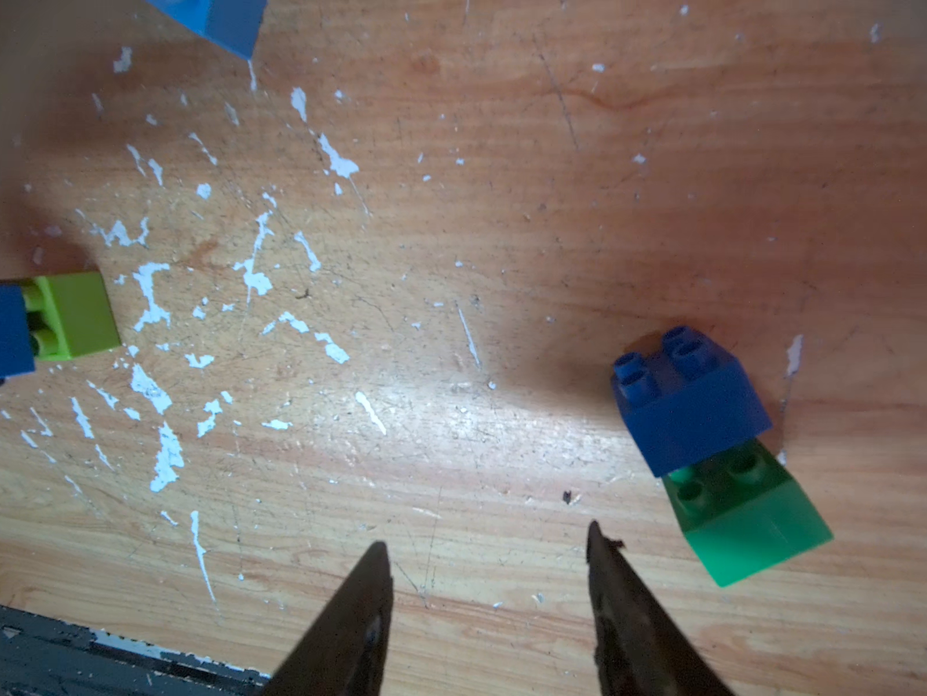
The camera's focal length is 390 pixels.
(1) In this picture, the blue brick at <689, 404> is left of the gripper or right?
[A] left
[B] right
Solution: [B]
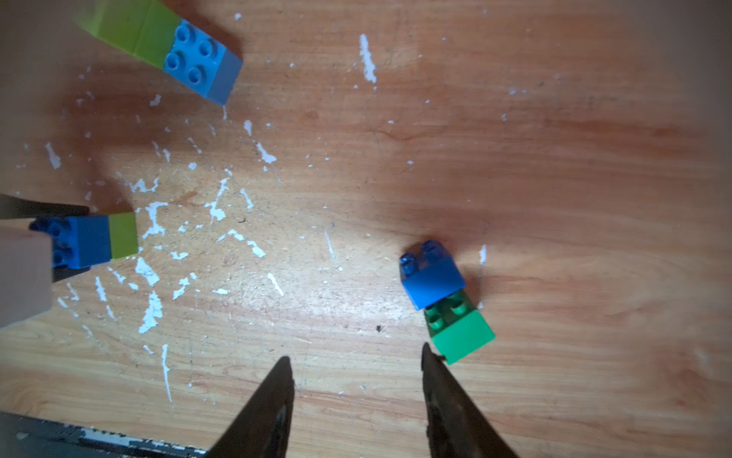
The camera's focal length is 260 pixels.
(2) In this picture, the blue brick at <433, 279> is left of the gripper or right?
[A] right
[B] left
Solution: [A]
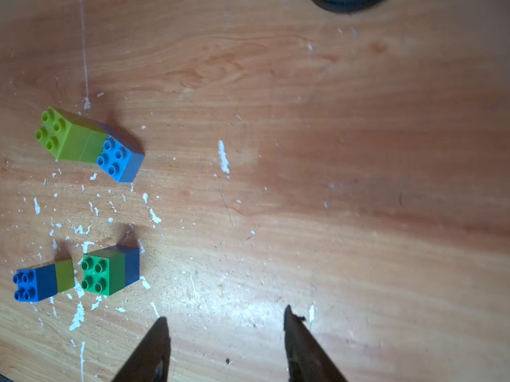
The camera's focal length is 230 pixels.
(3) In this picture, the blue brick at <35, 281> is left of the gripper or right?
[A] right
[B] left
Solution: [B]
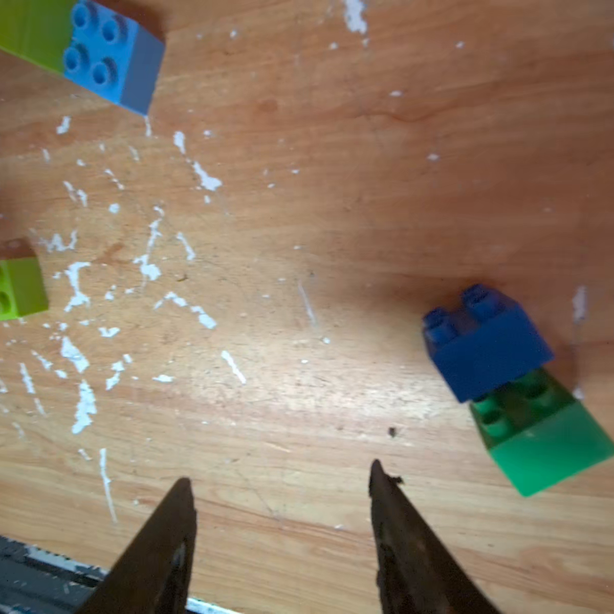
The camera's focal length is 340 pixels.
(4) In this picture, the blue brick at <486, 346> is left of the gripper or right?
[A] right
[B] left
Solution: [A]
